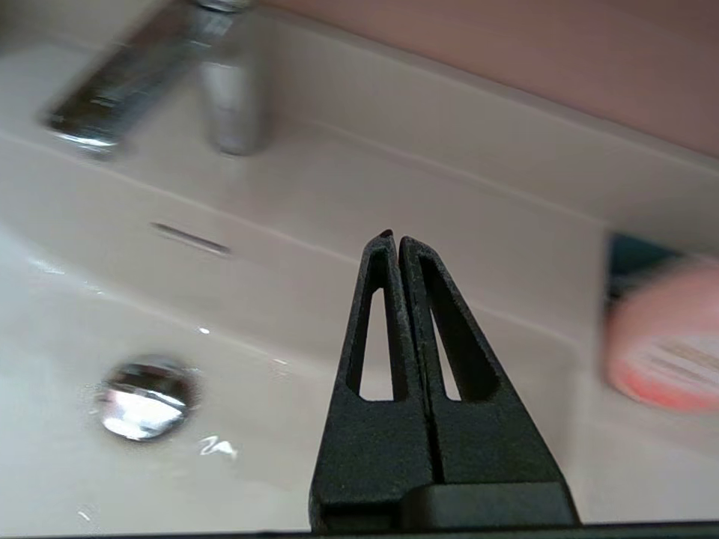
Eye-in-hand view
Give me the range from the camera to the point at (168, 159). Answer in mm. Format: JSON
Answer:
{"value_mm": 374}
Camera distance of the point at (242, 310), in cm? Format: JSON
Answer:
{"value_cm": 37.8}
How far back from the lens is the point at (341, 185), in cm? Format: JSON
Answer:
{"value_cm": 36.7}
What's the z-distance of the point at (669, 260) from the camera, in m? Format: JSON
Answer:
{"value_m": 0.352}
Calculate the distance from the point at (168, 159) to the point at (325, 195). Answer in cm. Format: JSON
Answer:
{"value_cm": 12.6}
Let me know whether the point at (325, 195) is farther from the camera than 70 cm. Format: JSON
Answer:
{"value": false}
